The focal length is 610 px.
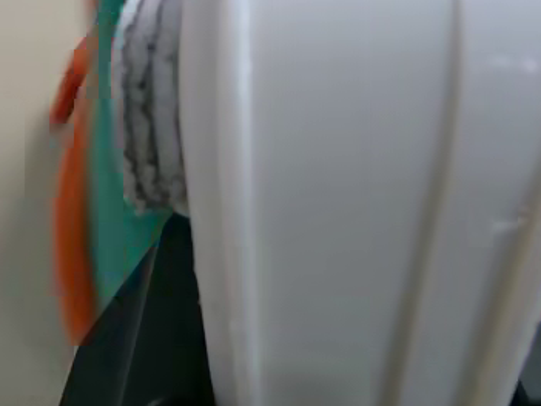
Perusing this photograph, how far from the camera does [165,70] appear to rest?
0.206 ft

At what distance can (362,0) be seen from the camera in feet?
0.182

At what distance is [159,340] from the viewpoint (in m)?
0.063

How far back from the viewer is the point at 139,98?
6.4 centimetres

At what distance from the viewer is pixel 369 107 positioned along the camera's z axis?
5.6 centimetres

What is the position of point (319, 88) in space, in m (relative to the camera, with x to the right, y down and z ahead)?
(0.005, -0.011, 0.056)

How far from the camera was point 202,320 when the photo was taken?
2.57 inches

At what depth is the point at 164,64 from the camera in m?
0.063

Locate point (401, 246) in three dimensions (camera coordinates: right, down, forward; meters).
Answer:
(0.012, 0.004, 0.057)

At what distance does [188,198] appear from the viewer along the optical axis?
0.201 feet

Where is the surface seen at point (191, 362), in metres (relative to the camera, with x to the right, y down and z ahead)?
(-0.008, 0.016, 0.062)

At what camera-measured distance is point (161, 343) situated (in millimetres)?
63
